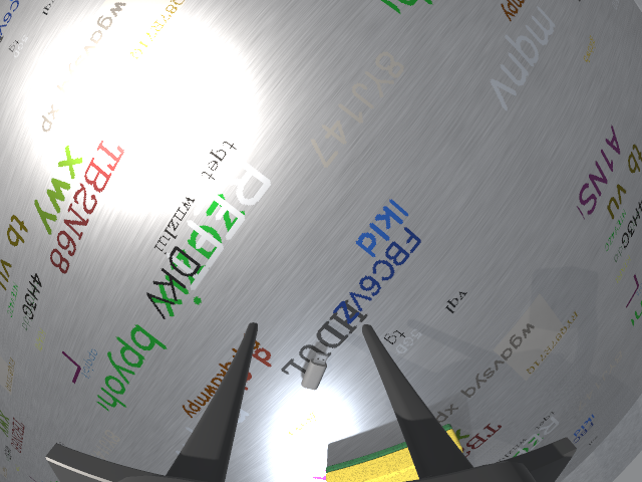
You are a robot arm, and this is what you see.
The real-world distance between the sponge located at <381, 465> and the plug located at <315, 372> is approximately 0.110 meters.
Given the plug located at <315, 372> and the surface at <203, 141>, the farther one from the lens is the plug located at <315, 372>.
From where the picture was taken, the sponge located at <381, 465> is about 0.209 meters away.
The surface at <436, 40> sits 0.160 meters from the camera.
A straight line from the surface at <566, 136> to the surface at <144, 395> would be 0.377 meters long.
